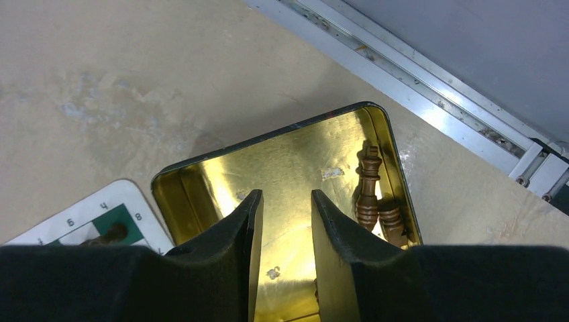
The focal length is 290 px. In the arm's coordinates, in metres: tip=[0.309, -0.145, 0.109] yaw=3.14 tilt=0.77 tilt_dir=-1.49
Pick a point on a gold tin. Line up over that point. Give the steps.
Gold tin: at (299, 159)
Going straight down, the gripper lands at: (297, 168)
Offset right in the picture ≈ 0.001 m
Offset up in the picture ≈ 0.007 m
Picture right, in the arm's axes = (cos(yaw), sin(yaw)) = (cos(3.14), sin(3.14)) = (-1.000, 0.002)
Picture up, in the arm's axes = (-sin(yaw), cos(yaw)) = (-0.002, -1.000)
Move = offset right × picture right + offset up × picture up = 0.001 × (-1.000, 0.002) + 0.007 × (-0.002, -1.000) = (-0.001, -0.007) m
Goal = tip + move = (0.309, -0.145) + (-0.001, -0.007) = (0.308, -0.152) m
Distance to move = √((-0.001)² + (-0.007)²) = 0.007 m
Lined up to begin with (within 0.02 m)? 0.007 < 0.02, so yes
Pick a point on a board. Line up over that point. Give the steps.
Board: at (117, 204)
Going straight down, the gripper lands at: (297, 168)
Offset right in the picture ≈ -0.162 m
Offset up in the picture ≈ -0.034 m
Picture right, in the arm's axes = (cos(yaw), sin(yaw)) = (cos(3.14), sin(3.14)) = (-1.000, 0.002)
Picture up, in the arm's axes = (-sin(yaw), cos(yaw)) = (-0.002, -1.000)
Move = offset right × picture right + offset up × picture up = -0.162 × (-1.000, 0.002) + (-0.034) × (-0.002, -1.000) = (0.162, 0.034) m
Goal = tip + move = (0.309, -0.145) + (0.162, 0.034) = (0.471, -0.111) m
Distance to move = √(0.162² + 0.034²) = 0.166 m
Lined up to begin with (within 0.02 m)? 0.166 ≥ 0.02, so no
